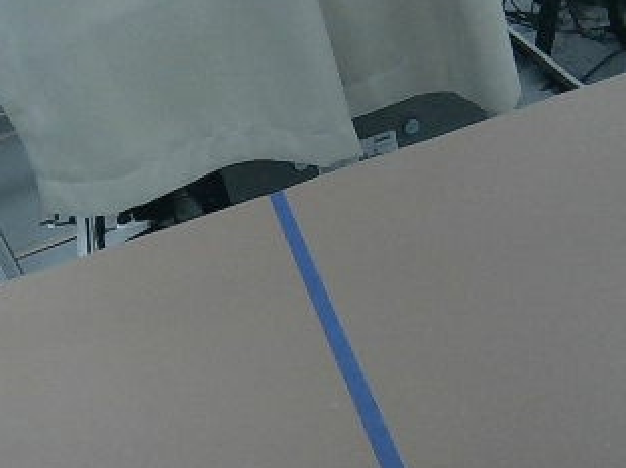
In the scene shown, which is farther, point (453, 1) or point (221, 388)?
point (453, 1)

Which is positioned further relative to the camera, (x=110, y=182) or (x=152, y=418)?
(x=110, y=182)

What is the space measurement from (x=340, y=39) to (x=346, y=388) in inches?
31.63

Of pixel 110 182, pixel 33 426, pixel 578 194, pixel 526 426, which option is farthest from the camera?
pixel 110 182

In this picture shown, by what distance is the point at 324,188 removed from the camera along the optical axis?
24.98 inches

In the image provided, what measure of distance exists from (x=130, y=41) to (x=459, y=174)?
0.66 meters

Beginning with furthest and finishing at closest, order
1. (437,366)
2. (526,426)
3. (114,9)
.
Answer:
(114,9) > (437,366) > (526,426)

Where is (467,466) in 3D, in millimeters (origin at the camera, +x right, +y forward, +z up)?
(68, 407, -102)

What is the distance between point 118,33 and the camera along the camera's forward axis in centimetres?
114.7

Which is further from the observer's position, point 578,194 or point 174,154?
point 174,154

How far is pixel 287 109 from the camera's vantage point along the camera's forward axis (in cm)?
120.2

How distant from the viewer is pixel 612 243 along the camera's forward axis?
514mm

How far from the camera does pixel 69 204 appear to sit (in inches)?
48.06

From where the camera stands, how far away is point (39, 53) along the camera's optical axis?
1121 millimetres

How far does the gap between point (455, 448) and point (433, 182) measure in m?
0.23

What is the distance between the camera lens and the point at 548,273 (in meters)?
0.51

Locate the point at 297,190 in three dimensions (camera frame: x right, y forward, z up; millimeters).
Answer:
(-10, 640, 29)

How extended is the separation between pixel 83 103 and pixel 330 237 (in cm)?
66.8

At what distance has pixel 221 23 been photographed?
115.6 centimetres

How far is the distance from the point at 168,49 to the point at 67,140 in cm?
16.9

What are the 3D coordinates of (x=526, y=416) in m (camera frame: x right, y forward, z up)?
(0.096, 0.424, -0.083)

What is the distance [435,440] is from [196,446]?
11.9cm

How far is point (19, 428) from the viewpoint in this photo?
503 millimetres
